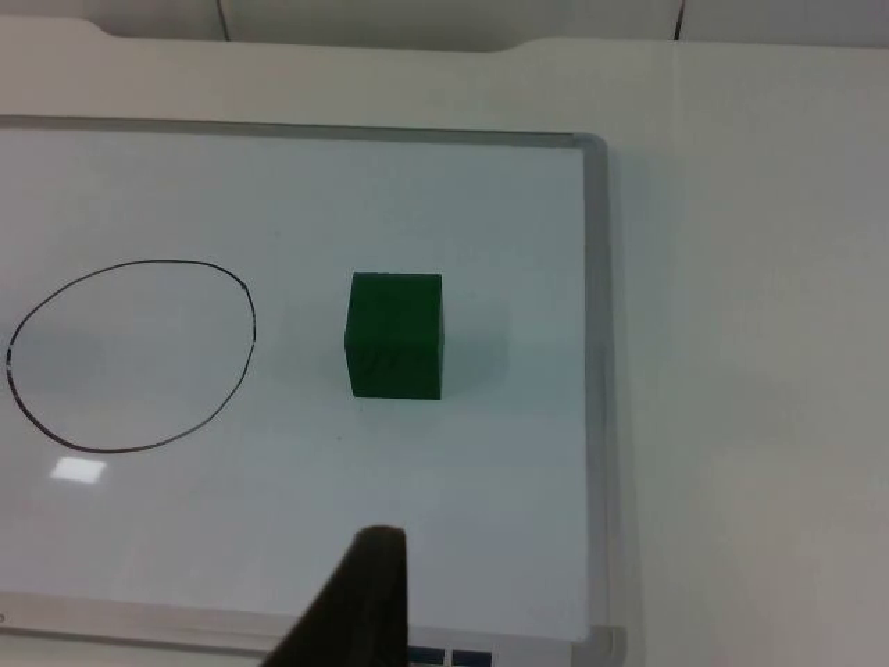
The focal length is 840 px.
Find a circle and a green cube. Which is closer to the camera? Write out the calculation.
Circle: at (134, 355), depth: about 49.7 cm
Green cube: at (396, 335), depth: about 43.0 cm
Depths: 43.0 < 49.7
Closer: green cube
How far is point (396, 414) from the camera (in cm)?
46.2
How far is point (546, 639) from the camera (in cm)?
38.0
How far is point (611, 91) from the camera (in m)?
0.65
